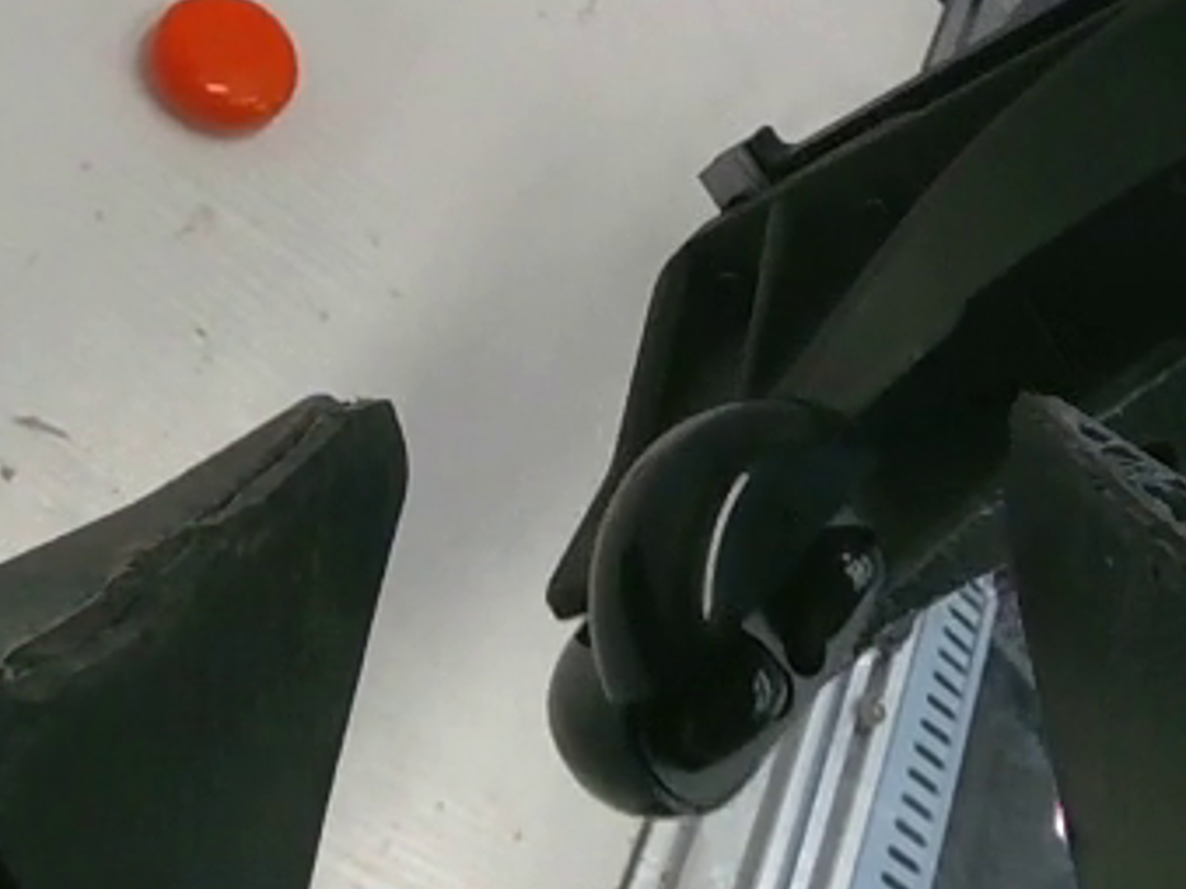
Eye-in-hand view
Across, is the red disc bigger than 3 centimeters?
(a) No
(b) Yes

(b)

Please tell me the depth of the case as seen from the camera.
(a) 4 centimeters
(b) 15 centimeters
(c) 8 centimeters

(b)

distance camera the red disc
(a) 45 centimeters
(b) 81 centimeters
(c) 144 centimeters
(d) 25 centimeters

(a)

